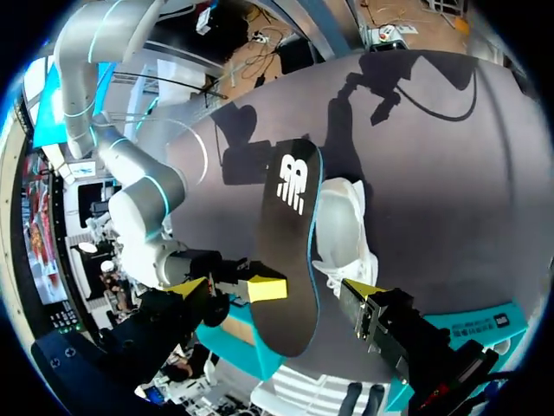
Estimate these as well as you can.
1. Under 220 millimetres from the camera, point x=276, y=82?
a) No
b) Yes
a
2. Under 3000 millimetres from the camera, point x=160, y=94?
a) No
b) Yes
b
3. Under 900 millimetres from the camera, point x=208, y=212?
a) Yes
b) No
a
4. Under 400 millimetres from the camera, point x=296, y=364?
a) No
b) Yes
a
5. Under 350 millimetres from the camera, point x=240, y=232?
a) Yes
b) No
b
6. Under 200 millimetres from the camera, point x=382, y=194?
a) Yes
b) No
b
